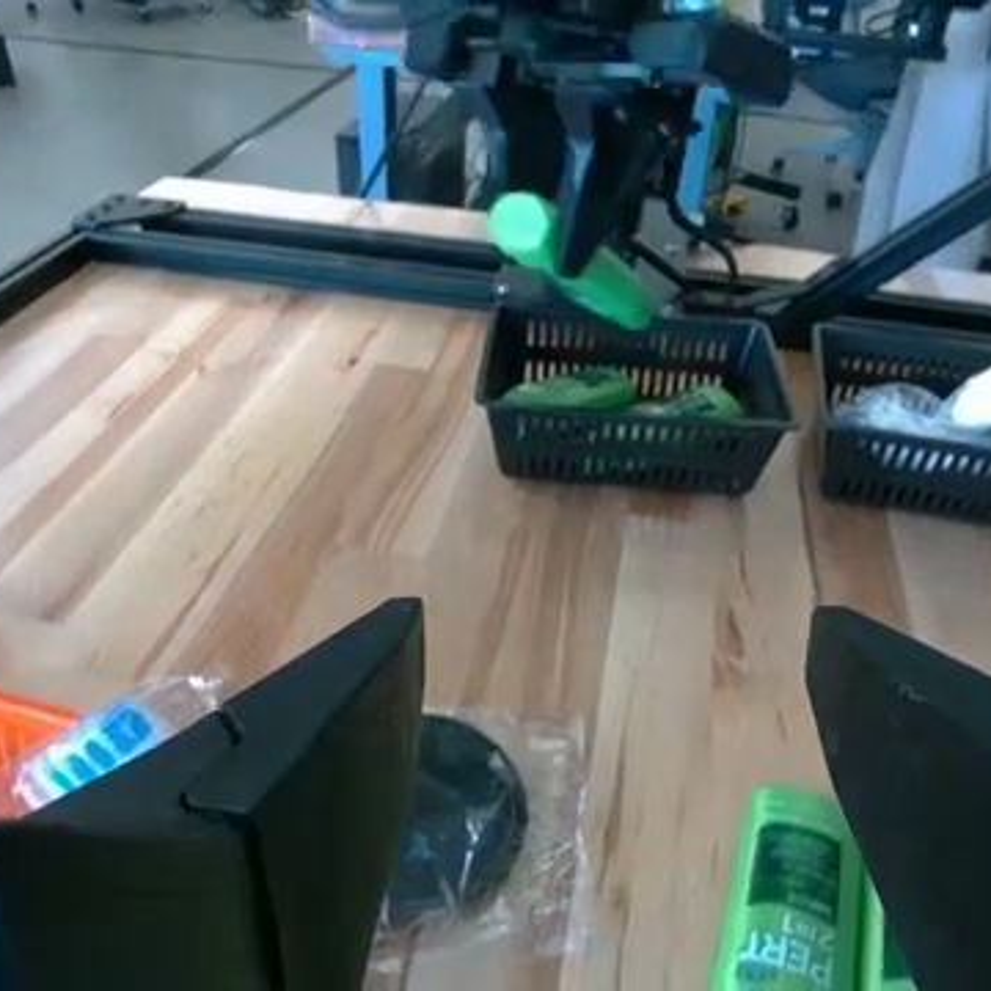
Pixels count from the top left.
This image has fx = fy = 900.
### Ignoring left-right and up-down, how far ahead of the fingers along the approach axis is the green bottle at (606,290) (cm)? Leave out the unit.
31.2

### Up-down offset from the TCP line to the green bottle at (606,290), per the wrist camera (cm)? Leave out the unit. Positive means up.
0.8

